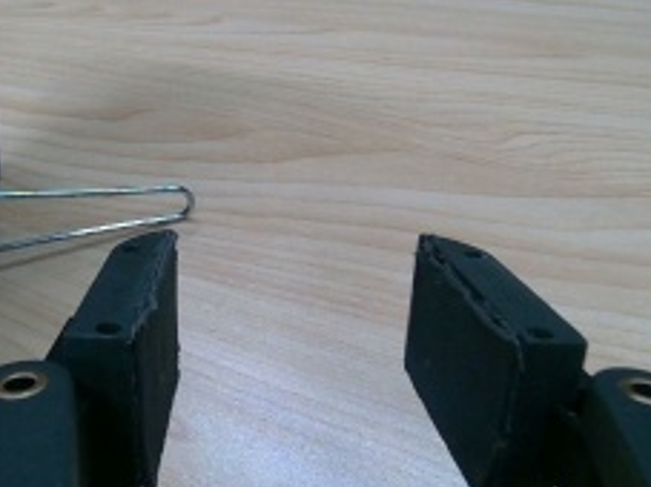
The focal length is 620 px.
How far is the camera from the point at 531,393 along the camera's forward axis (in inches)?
3.13

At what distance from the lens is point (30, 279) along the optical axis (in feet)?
0.63

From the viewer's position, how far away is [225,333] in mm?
175

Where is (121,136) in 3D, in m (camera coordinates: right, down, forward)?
(-0.086, -0.045, 0.254)

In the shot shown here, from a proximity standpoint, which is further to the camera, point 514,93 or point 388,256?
point 514,93

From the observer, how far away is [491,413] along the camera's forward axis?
8.4 centimetres

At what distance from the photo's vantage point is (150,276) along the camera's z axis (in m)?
0.09

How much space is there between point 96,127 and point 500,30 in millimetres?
197

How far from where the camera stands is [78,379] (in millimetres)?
72

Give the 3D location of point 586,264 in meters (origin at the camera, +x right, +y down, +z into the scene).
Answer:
(0.076, 0.007, 0.196)

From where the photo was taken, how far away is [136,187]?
22.2 centimetres

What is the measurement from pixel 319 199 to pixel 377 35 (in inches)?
5.21

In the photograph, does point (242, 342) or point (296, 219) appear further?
point (296, 219)

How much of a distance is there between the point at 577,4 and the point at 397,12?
89 millimetres

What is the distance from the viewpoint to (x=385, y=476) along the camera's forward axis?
5.66 inches

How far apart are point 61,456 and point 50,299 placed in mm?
141

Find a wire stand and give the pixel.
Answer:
(90, 213)
